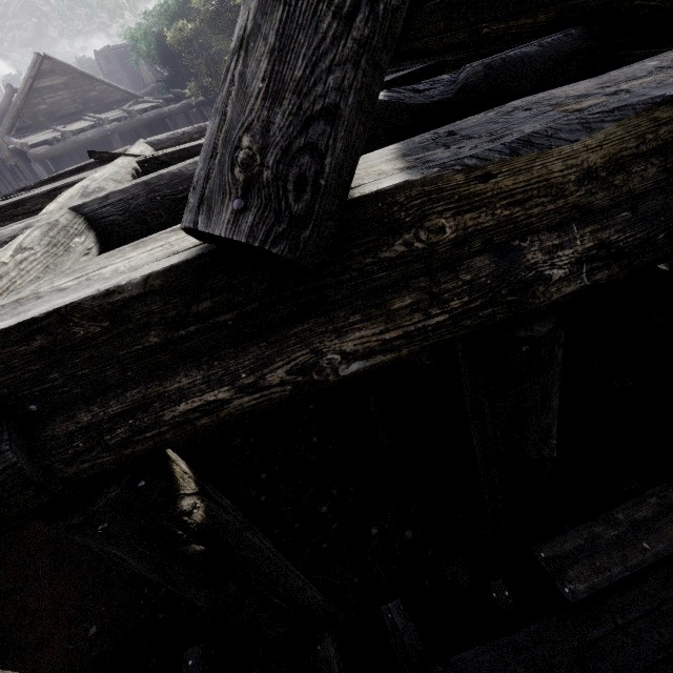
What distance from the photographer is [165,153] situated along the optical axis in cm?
414

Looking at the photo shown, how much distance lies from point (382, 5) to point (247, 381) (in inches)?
49.1

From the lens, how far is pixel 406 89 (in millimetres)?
2613

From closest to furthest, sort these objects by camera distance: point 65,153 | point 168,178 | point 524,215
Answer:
point 524,215 → point 168,178 → point 65,153

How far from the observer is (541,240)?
1.39m

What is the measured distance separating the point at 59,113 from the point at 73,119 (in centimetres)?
72

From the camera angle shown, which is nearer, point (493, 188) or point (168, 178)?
point (493, 188)

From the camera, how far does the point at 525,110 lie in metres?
1.40

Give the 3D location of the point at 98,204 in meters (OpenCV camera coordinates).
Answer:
(-1.70, -0.94, 2.40)

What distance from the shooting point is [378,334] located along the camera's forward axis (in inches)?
54.1

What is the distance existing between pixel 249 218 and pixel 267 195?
0.07 meters

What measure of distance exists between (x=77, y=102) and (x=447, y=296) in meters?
28.7

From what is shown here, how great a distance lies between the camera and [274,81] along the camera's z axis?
2.70ft

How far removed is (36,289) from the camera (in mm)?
1336

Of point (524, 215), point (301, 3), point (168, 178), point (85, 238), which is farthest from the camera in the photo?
point (168, 178)

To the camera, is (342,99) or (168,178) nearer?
(342,99)

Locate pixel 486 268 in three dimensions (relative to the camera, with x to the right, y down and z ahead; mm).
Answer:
(618, -280, 1389)

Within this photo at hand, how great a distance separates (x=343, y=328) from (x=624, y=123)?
1279 millimetres

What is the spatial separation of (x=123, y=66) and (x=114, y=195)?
242 ft

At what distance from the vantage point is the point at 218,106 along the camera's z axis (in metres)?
0.91

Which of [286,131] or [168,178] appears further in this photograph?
[168,178]

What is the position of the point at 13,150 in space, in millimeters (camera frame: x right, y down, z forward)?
(-17912, -10281, 18641)

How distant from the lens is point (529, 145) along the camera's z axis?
1.20 metres
